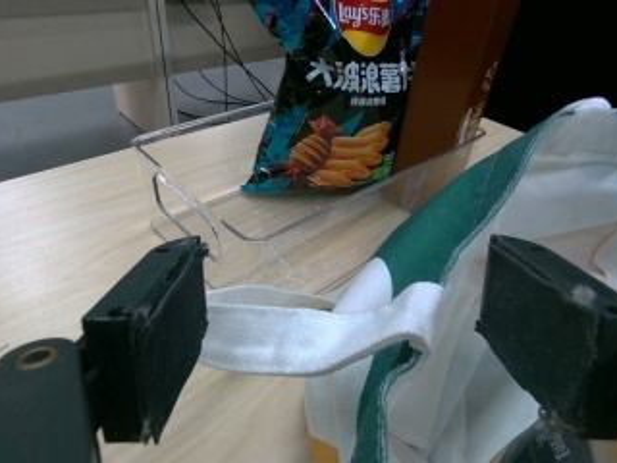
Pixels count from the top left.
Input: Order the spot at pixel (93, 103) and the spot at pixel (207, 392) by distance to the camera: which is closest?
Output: the spot at pixel (207, 392)
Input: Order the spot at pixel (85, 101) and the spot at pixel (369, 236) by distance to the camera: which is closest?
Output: the spot at pixel (369, 236)
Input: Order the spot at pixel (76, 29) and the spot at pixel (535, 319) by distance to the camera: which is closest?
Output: the spot at pixel (535, 319)
